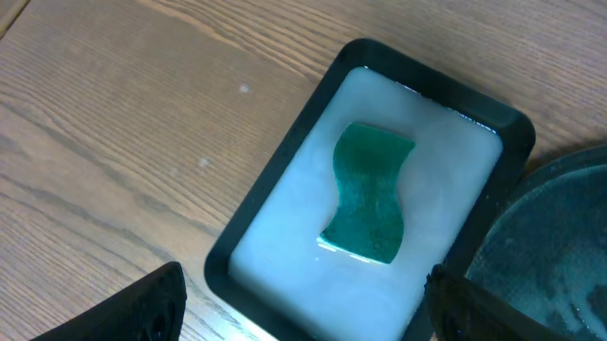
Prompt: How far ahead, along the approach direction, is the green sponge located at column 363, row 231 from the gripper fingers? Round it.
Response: Approximately 6in.

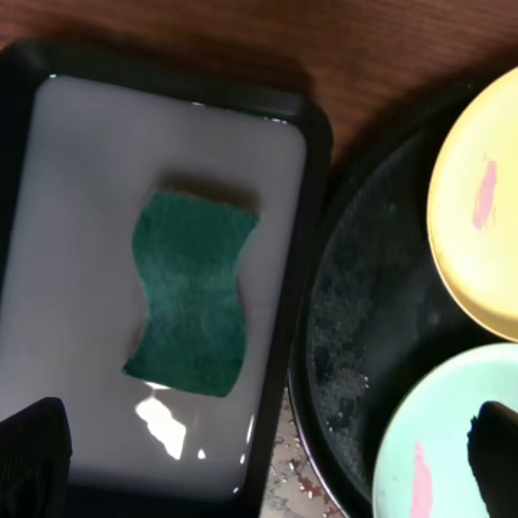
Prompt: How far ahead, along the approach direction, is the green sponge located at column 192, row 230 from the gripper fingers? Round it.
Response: Approximately 7in.

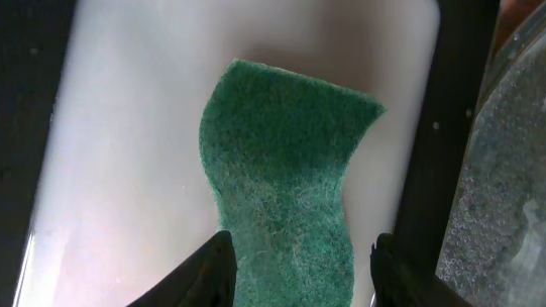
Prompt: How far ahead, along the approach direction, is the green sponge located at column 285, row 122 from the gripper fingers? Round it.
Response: Approximately 2in.

